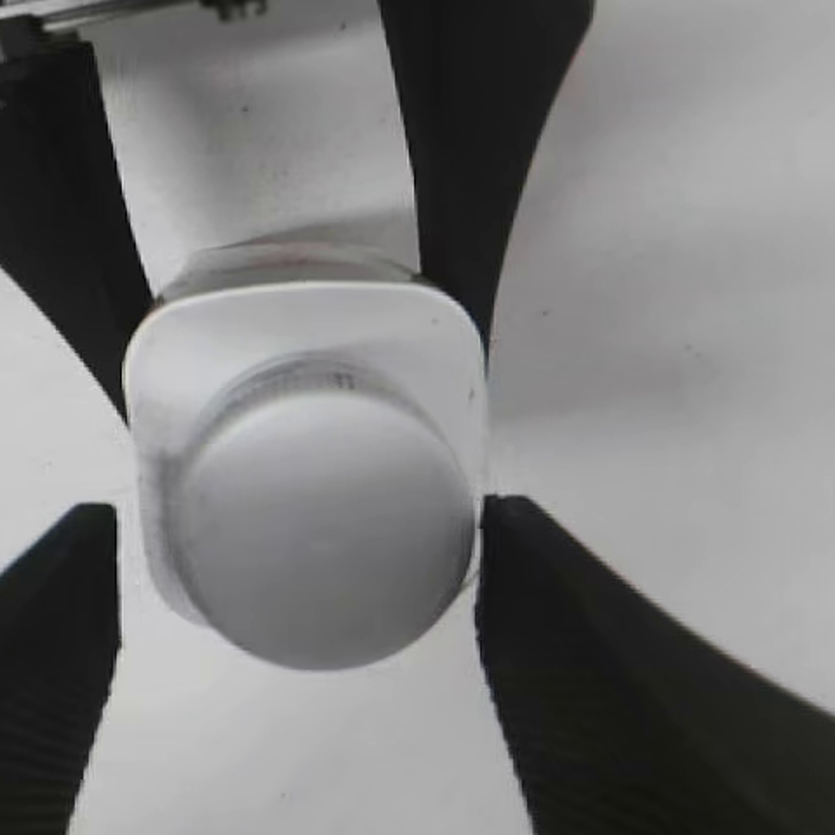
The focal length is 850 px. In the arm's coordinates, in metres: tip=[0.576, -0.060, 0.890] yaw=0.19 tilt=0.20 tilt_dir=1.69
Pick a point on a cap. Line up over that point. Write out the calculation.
Cap: pixel (324, 540)
Going straight down, the gripper lands at: (301, 565)
Gap right in the picture ~ 0.002 m
Gap up in the picture ~ 0.013 m
Picture right, in the arm's axes = (cos(yaw), sin(yaw)) = (cos(0.19), sin(0.19)) = (0.982, 0.189)
Picture up, in the arm's axes = (-sin(yaw), cos(yaw)) = (-0.189, 0.982)
Move = gap right * picture right + gap up * picture up = 0.002 * (0.982, 0.189) + 0.013 * (-0.189, 0.982) = (0.000, 0.013) m
Goal = tip + move = (0.576, -0.060) + (0.000, 0.013) = (0.576, -0.047) m
Distance to move = sqrt(0.000**2 + 0.013**2) = 0.013 m
Lined up already (within 0.02 m)? 0.013 < 0.02, so yes
